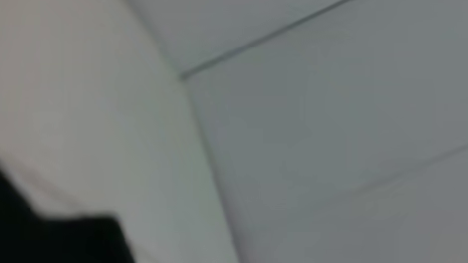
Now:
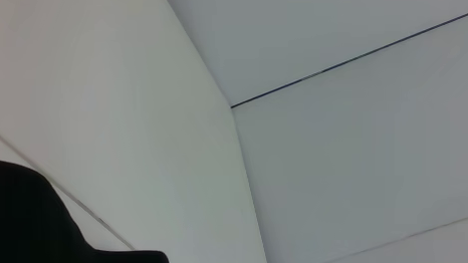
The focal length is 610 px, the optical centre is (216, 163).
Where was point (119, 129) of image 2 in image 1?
[66, 104]
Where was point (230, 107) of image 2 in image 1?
[179, 78]
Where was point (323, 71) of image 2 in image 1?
[269, 34]
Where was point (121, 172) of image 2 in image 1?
[72, 145]
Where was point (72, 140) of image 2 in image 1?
[20, 117]
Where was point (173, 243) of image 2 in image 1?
[130, 211]
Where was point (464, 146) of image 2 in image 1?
[406, 96]
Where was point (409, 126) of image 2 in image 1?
[353, 82]
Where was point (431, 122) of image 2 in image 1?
[374, 77]
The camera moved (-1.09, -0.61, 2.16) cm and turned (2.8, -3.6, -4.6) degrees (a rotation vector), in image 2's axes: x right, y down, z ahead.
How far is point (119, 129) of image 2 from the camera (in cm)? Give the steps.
Same point in image 1: (66, 104)
Lens distortion: small
Without the rotation = (66, 104) rotated by (-2.8, 3.6, 4.6) degrees = (110, 124)
Disparity in x = 110 - 119 = -9 px, too small to triangulate
Depth ≈ 60.0 cm
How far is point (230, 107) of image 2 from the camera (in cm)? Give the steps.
Same point in image 1: (179, 78)
Lens distortion: small
Without the rotation = (179, 78) rotated by (-2.8, 3.6, 4.6) degrees = (223, 107)
Disparity in x = 223 - 230 = -7 px, too small to triangulate
Depth ≈ 123.5 cm
